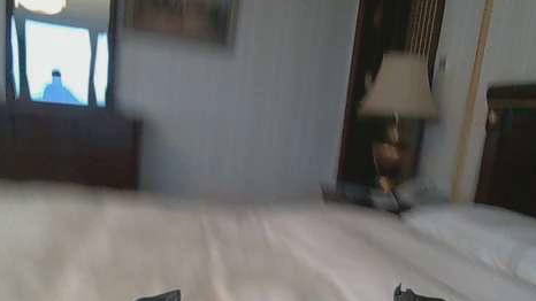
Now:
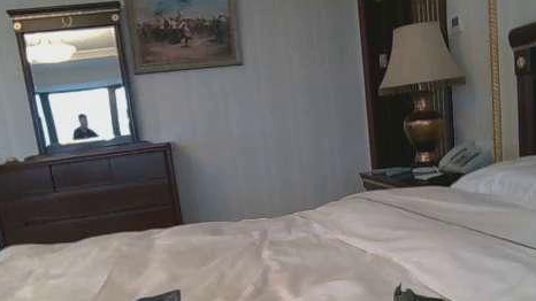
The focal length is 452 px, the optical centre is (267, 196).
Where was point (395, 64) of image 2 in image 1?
[378, 88]
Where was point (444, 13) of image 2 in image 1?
[434, 52]
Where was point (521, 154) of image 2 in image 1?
[475, 201]
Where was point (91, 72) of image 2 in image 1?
[77, 22]
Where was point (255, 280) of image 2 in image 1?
[199, 272]
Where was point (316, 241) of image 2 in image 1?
[266, 245]
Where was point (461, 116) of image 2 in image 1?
[428, 153]
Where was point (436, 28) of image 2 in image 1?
[424, 64]
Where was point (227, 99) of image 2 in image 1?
[209, 82]
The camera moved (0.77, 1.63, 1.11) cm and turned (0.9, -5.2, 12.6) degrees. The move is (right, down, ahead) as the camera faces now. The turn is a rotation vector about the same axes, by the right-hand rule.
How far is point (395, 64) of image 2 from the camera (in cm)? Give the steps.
In image 1: (378, 88)
Lens distortion: small
Without the rotation = (378, 88) rotated by (-0.9, 5.2, -12.6) degrees = (395, 66)
Shift in y = 66 - 64 = 2 px, too small to triangulate
Estimated depth ~ 234.3 cm
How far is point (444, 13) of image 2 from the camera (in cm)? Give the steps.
In image 1: (434, 52)
Lens distortion: small
Without the rotation = (434, 52) rotated by (-0.9, 5.2, -12.6) degrees = (445, 16)
Shift in y = 16 - 13 = 3 px, too small to triangulate
Estimated depth ~ 247.5 cm
